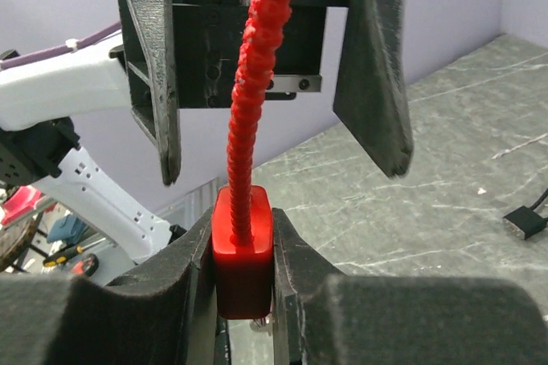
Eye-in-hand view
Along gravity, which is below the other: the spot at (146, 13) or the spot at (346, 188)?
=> spot at (346, 188)
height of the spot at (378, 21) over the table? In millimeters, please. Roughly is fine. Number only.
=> 400
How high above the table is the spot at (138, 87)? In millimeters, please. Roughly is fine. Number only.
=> 420
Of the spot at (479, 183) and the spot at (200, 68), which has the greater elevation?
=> spot at (200, 68)
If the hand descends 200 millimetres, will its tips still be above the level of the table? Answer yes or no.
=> Yes.
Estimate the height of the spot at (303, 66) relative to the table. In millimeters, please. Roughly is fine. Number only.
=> 378
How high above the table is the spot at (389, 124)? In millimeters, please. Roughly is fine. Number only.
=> 378
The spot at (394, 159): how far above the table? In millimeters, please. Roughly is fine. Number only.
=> 370
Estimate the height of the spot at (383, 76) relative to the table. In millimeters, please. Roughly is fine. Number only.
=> 388
